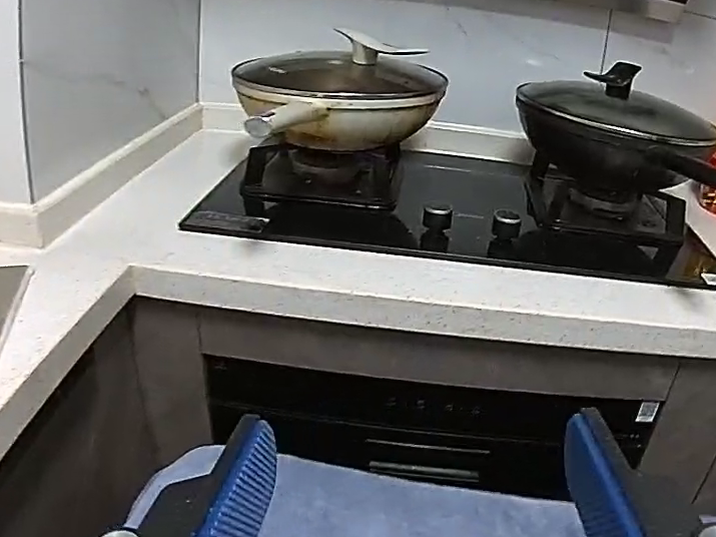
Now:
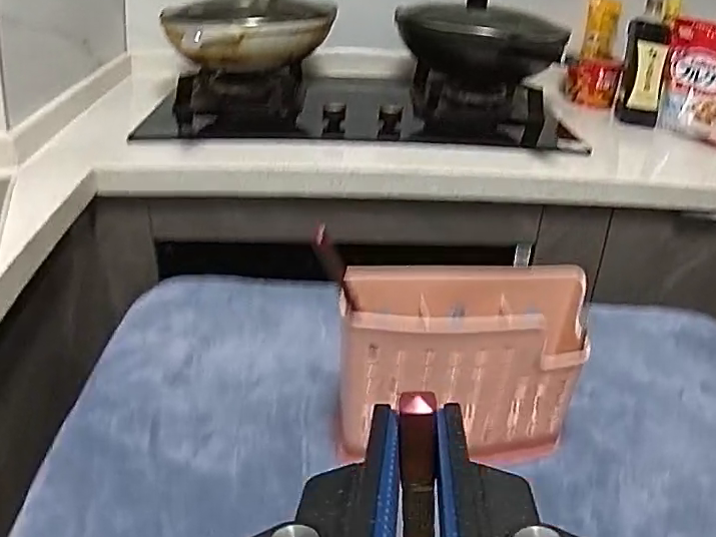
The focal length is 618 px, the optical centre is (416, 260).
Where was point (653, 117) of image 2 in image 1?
out of view
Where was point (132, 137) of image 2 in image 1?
[184, 226]
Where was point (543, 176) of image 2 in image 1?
[687, 325]
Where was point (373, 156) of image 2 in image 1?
[481, 282]
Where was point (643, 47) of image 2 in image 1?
out of view
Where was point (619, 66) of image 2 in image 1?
out of view
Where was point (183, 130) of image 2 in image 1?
[249, 220]
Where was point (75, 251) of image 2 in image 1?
[102, 367]
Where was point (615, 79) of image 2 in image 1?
out of view
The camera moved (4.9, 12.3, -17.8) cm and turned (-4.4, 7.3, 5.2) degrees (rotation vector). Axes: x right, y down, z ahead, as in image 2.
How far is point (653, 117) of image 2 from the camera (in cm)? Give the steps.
Match in image 1: out of view, so can't triangulate
Estimated depth ≈ 118.7 cm
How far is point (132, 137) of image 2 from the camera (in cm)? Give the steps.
Match in image 1: (184, 226)
Lens distortion: too large to triangulate
Estimated depth ≈ 89.0 cm
